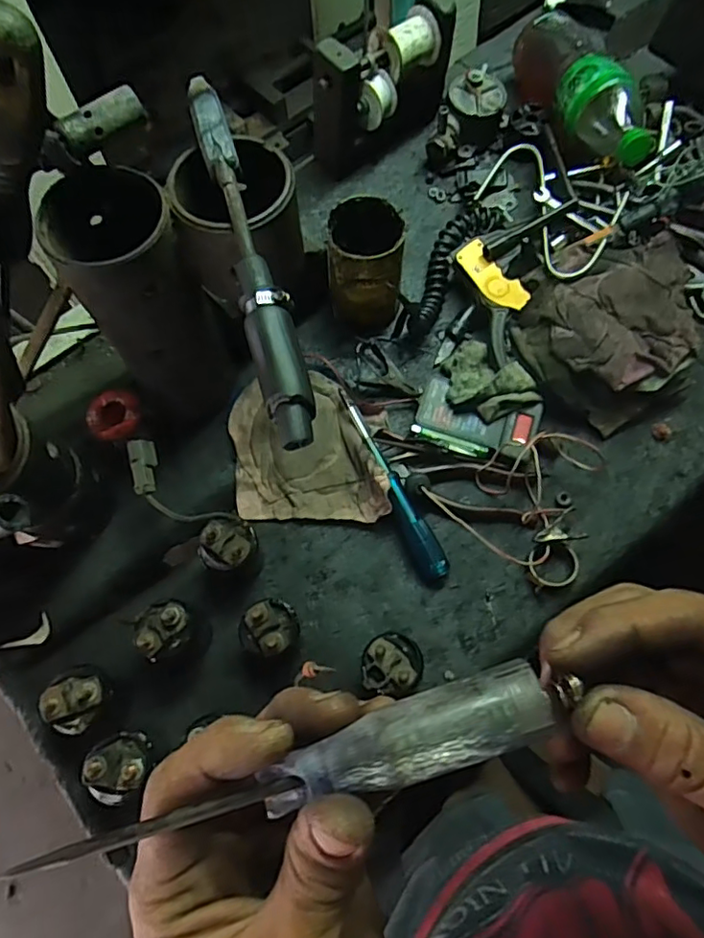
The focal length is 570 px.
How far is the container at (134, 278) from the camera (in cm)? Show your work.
Edge pixels: (83, 166), (192, 424)
Actual size across the view ~ 23.8 cm
Size in the image = sqrt((192 - 83)**2 + (424 - 166)**2) = 280 px
Distance from the camera = focal length * actual size / size in the image = 570 * 23.8 / 280 = 48.5 cm
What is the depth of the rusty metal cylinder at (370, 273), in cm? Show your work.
Edge pixels: (367, 195), (367, 334)
Actual size across the view ~ 14.0 cm
Size in the image = 334 - 195 = 139 px
Distance from the camera = focal length * actual size / size in the image = 570 * 14.0 / 139 = 57.4 cm
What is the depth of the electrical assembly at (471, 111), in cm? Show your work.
Edge pixels: (485, 64), (444, 169)
Actual size across the view ~ 13.3 cm
Size in the image = sqrt((485 - 444)**2 + (169 - 64)**2) = 113 px
Distance from the camera = focal length * actual size / size in the image = 570 * 13.3 / 113 = 67.1 cm
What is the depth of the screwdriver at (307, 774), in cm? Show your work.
Edge pixels: (3, 880), (549, 694)
Actual size across the view ~ 17.7 cm
Size in the image = sqrt((549 - 3)**2 + (880 - 694)**2) = 577 px
Distance from the camera = focal length * actual size / size in the image = 570 * 17.7 / 577 = 17.5 cm
